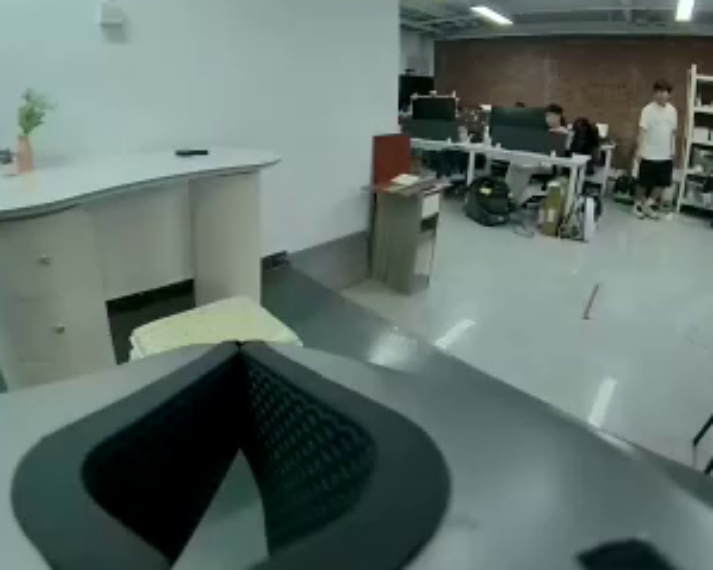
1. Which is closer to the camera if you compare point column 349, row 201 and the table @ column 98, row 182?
The table @ column 98, row 182.
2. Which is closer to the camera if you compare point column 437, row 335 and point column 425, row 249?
Point column 437, row 335.
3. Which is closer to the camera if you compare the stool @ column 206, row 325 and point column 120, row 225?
The stool @ column 206, row 325.
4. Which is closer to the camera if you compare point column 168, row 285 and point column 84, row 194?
Point column 84, row 194.
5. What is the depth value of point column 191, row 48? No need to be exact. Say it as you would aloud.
One hundred seventeen centimetres.
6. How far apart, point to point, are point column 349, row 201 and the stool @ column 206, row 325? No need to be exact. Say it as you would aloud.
One hundred fifty-seven centimetres.
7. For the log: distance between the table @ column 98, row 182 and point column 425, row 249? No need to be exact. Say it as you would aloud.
One hundred ninety-three centimetres.
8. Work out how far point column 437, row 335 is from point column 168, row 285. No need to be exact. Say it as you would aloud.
One hundred forty centimetres.
